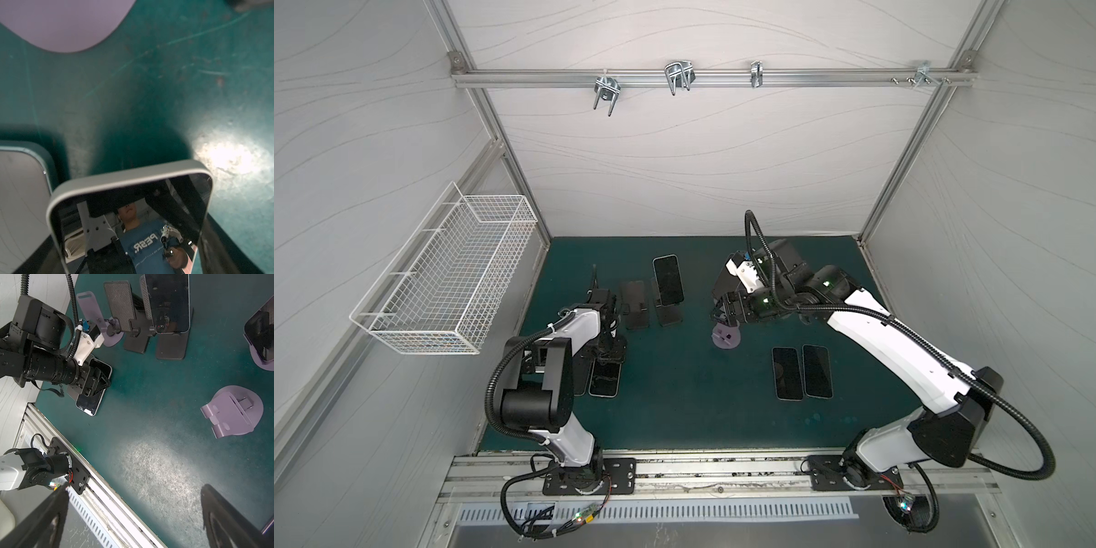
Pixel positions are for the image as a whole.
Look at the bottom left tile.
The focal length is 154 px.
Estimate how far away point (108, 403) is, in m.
0.44
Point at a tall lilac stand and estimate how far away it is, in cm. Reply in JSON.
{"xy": [92, 314], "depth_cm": 37.8}
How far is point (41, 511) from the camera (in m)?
0.07
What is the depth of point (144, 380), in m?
0.39
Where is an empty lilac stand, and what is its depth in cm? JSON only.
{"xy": [234, 411], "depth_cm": 20.8}
